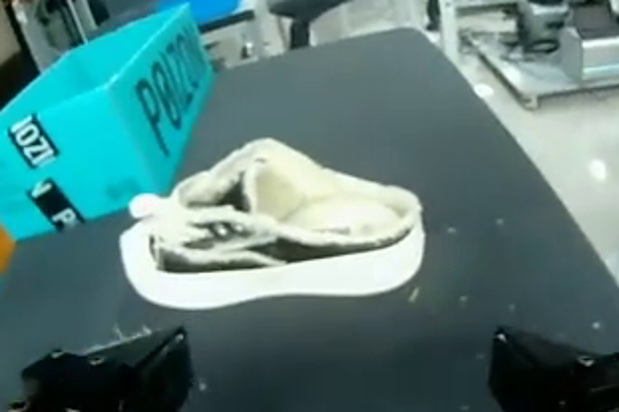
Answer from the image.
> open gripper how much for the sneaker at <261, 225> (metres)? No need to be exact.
It measures about 0.12 m.
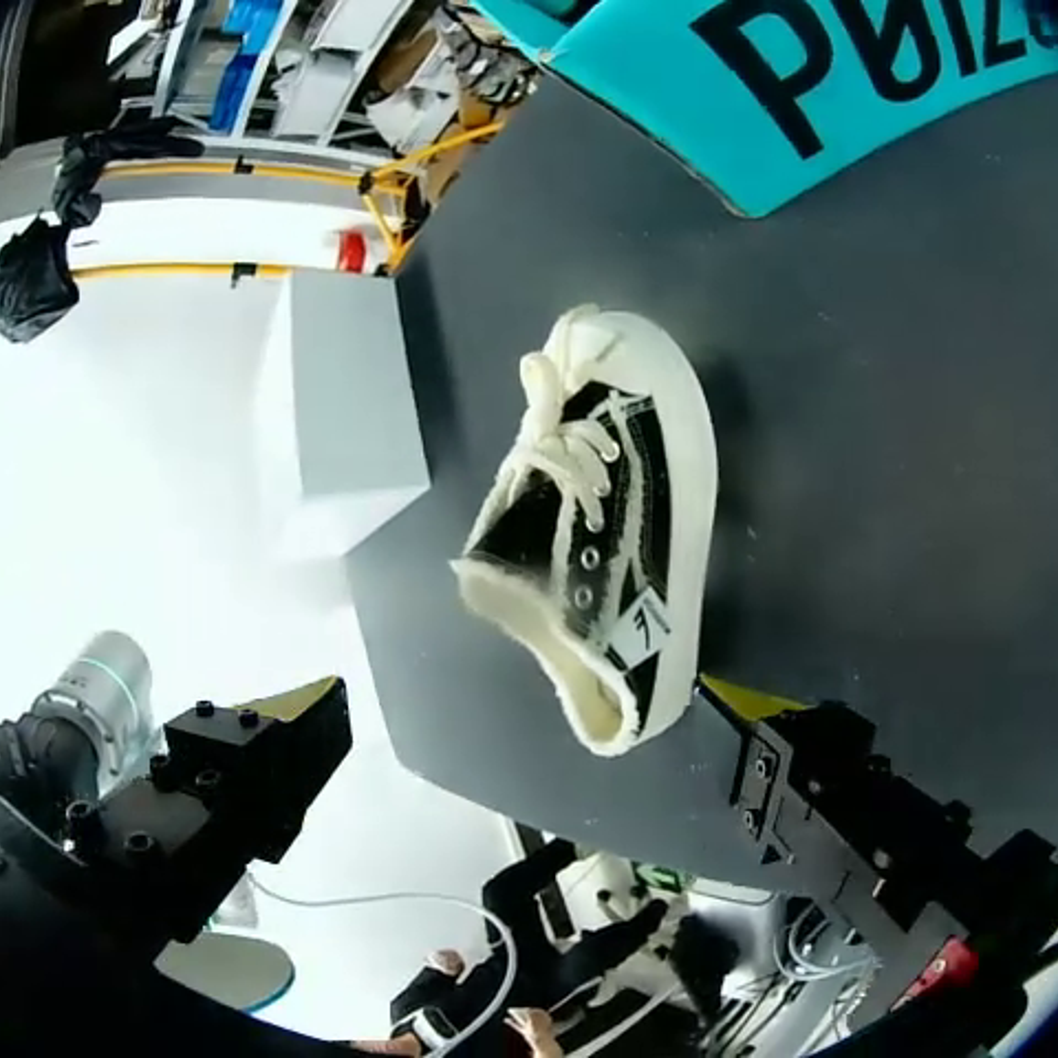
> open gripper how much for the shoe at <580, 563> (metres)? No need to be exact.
It measures about 0.12 m.
